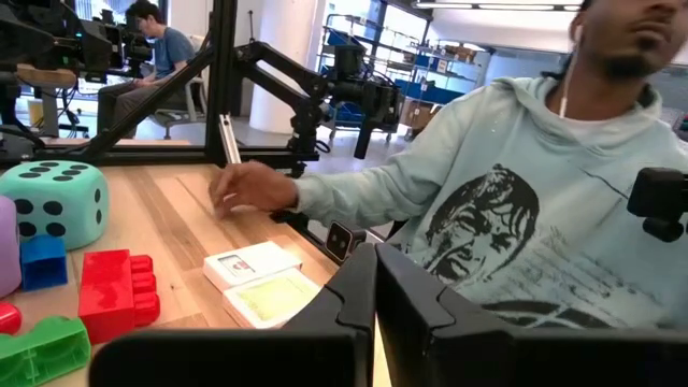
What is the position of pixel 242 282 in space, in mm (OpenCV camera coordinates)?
(-108, 89, 361)

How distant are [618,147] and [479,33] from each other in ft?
15.556

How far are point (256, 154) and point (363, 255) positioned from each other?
76.3 centimetres

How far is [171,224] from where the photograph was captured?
481mm

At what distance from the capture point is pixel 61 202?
0.353 meters

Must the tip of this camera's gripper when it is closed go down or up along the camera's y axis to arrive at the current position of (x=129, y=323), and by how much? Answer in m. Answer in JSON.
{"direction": "down", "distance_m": 0.086}

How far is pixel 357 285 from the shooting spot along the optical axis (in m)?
0.074

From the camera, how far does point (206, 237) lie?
0.466 m

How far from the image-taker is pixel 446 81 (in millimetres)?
4826

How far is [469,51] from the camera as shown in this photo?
15.385 feet

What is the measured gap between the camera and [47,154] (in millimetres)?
566

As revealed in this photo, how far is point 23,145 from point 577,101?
83.6 cm

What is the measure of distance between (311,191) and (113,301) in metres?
0.301

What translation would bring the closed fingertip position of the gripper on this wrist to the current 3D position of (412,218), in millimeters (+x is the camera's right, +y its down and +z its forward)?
(108, 20, 513)

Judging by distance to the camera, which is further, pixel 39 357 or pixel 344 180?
pixel 344 180

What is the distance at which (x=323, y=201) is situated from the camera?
1.783 ft

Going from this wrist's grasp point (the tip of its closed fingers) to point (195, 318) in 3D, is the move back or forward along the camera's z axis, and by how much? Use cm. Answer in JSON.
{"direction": "forward", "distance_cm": 21.6}

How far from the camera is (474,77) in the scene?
4748mm

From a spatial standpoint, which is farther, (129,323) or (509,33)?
(509,33)

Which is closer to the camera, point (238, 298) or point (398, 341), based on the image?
point (398, 341)

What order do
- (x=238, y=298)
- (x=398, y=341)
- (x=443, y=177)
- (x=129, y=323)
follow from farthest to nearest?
1. (x=443, y=177)
2. (x=238, y=298)
3. (x=129, y=323)
4. (x=398, y=341)

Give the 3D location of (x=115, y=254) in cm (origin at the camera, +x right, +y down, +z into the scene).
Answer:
(-22.9, 5.7, 34.2)

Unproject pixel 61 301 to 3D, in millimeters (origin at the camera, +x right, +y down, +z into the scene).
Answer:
(-259, 95, 313)

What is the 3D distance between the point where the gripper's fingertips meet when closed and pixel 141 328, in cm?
28.3

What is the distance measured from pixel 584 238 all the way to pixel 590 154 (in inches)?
4.25

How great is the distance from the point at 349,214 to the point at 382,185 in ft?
0.257

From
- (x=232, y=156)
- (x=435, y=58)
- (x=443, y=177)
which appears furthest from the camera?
(x=435, y=58)
